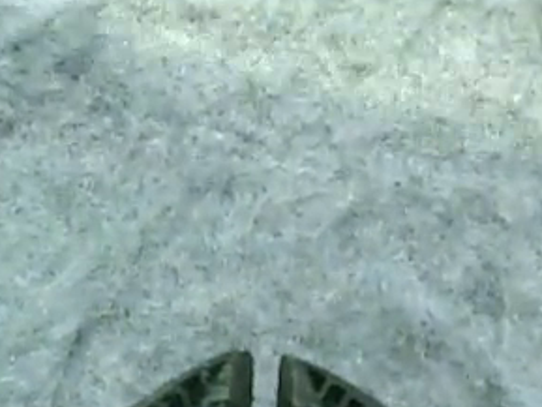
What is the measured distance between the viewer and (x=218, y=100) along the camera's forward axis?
193 mm

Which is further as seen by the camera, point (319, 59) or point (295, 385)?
point (319, 59)

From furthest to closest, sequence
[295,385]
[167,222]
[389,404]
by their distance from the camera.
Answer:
[167,222], [389,404], [295,385]

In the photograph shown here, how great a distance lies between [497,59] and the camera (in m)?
0.19

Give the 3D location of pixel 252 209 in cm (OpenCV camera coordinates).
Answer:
(-0.4, 0.1, 18.2)

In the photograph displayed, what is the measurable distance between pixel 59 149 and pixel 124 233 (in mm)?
27

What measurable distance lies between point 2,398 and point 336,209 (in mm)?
78

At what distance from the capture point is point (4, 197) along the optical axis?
0.19 meters

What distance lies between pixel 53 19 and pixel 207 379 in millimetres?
120

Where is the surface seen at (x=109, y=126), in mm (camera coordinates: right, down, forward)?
(-36, -17, 194)

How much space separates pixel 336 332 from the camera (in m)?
0.17

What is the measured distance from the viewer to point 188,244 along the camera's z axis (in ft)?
0.59

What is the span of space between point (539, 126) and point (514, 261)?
3.2 cm

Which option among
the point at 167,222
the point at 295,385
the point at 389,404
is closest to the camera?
the point at 295,385

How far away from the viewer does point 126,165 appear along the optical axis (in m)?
0.19

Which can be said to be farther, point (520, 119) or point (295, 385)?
point (520, 119)

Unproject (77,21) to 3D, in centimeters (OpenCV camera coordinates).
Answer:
(-4.6, -4.3, 20.7)

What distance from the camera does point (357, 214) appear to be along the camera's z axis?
0.18m

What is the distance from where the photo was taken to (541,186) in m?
0.17

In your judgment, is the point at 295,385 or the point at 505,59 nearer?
the point at 295,385

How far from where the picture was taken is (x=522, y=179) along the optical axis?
17.7 cm

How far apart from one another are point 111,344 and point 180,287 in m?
0.02
